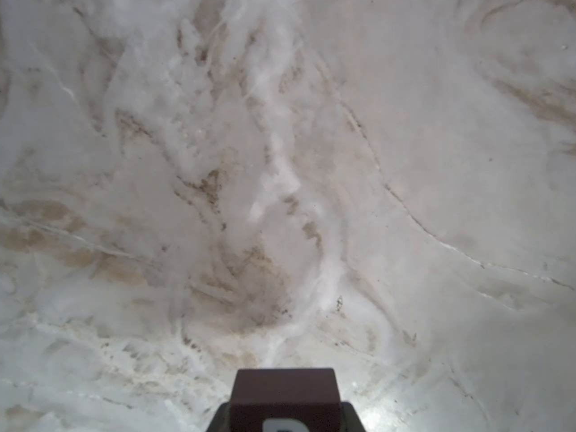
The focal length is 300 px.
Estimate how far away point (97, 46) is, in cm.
11.1
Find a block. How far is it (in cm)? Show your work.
Position in the image: (284, 402)
Endpoints: (231, 429), (339, 429)
Span in the image = 339 - 231 = 108 px
True span ≈ 2.9 cm
Distance from the camera = focal length * true span / span in the image = 300 * 2.9 / 108 = 8.1 cm
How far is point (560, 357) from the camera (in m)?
0.14
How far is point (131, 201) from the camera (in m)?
0.12
